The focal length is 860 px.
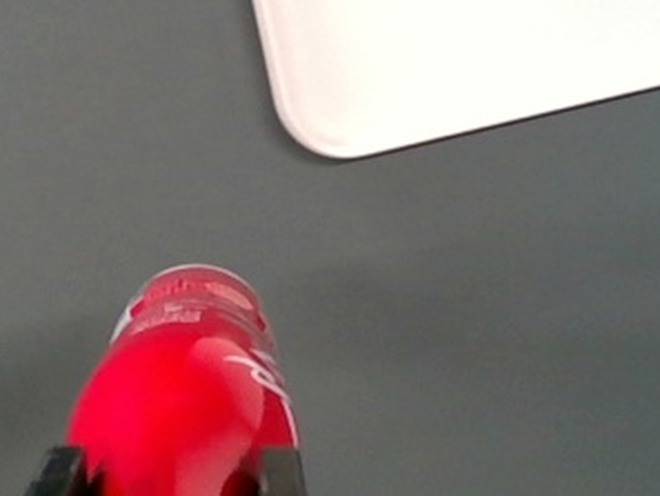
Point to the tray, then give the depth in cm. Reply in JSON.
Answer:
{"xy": [327, 121], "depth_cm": 41.3}

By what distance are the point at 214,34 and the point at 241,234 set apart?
9.6cm

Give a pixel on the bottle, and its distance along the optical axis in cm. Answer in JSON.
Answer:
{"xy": [185, 432], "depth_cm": 15.8}

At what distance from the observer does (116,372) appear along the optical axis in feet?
0.59

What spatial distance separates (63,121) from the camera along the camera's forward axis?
384 mm

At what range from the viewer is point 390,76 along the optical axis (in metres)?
0.42

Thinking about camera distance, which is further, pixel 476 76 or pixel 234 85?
pixel 476 76

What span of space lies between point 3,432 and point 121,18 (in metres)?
0.20

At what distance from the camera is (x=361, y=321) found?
1.421ft

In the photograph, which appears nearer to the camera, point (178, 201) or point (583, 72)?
point (178, 201)

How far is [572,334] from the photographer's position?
460 millimetres

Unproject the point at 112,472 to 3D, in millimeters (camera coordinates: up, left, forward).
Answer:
(-39, 38, 148)

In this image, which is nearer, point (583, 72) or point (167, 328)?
point (167, 328)

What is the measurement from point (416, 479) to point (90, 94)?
0.830ft

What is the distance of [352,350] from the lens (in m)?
0.43

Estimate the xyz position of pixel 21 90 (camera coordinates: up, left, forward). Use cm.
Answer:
(7.3, 14.2, 37.8)

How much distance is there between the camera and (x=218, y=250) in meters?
0.41

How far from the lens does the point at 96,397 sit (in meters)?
0.17
